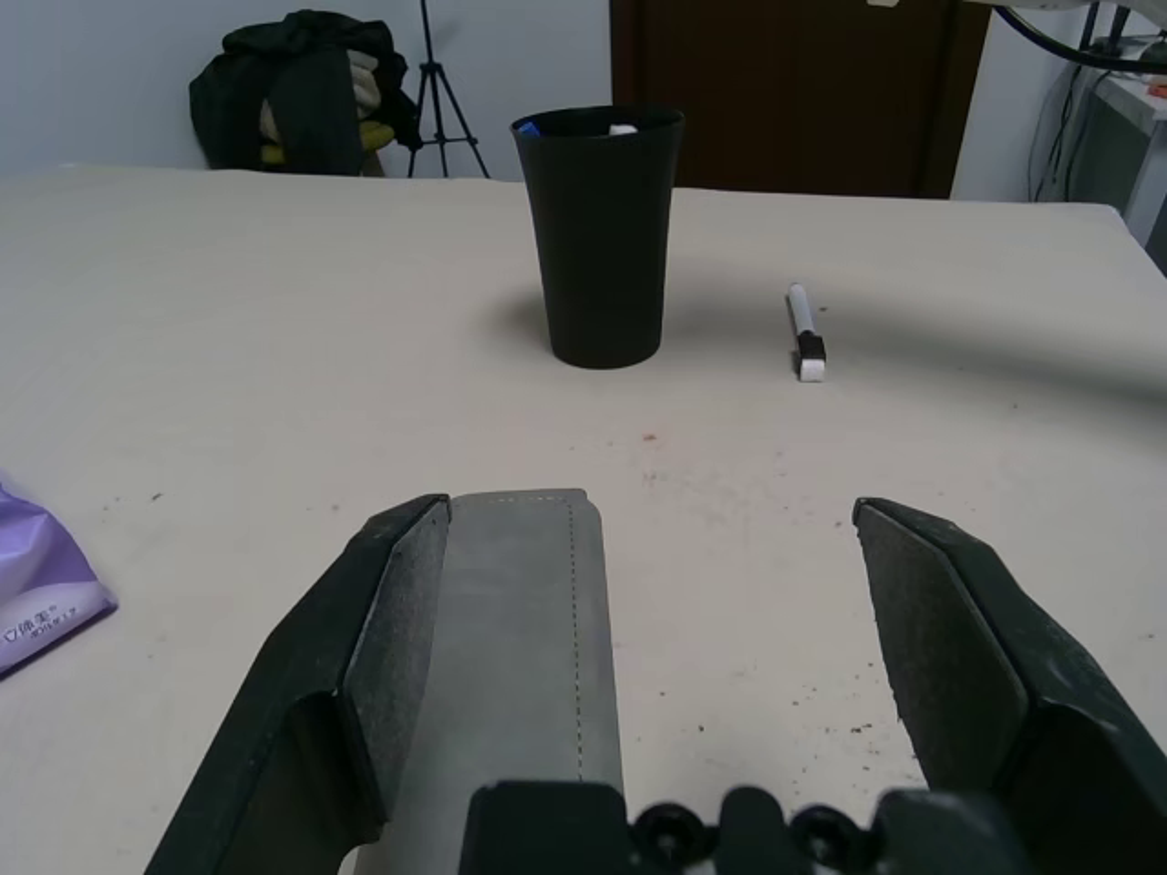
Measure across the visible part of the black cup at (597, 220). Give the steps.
Actual size ≈ 13.3 cm
Endpoints: (597, 108), (597, 367)
Size in pixels = 367 - 108 = 259 px
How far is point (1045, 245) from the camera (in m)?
0.480
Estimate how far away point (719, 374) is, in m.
0.358
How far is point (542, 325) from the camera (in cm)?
42.1
